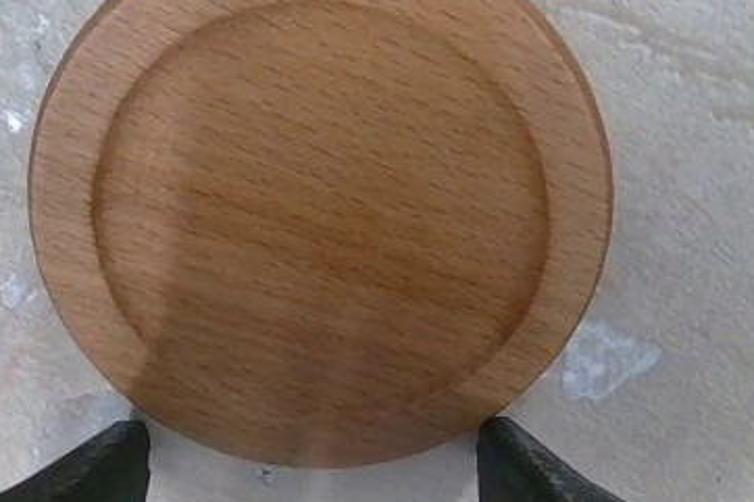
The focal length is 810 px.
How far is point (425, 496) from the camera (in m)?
0.158
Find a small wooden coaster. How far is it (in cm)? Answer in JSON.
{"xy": [319, 161], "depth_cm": 12.0}
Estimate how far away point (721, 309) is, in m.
0.139
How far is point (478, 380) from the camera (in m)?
0.137
